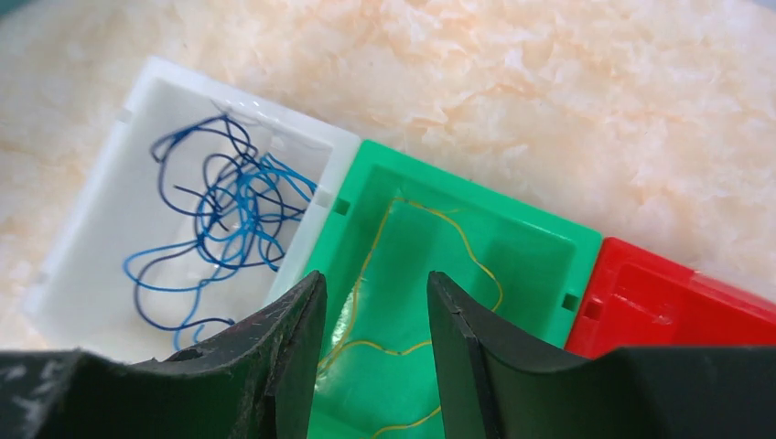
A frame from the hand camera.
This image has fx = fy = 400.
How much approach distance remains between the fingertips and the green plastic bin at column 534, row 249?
3.6 centimeters or so.
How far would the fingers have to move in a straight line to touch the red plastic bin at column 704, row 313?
Looks like 17.4 centimeters.
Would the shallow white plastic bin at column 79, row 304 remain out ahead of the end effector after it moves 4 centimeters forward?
No
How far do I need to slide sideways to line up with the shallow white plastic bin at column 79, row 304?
Just about 16.0 centimeters left.
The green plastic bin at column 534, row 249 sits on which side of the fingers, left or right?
Right, judging by the image.
